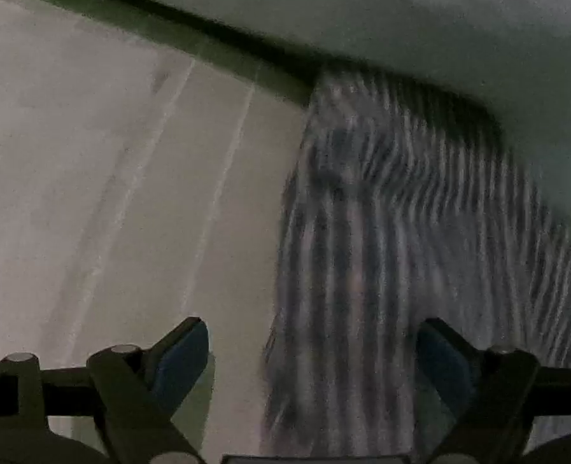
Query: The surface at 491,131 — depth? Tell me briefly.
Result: Close to 275 millimeters.
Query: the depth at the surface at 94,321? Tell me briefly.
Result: Approximately 167 millimeters.
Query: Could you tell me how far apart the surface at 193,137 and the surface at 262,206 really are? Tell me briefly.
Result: Straight line: 49 millimeters.
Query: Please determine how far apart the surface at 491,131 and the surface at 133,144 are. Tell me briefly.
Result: Around 210 millimeters, point to point.
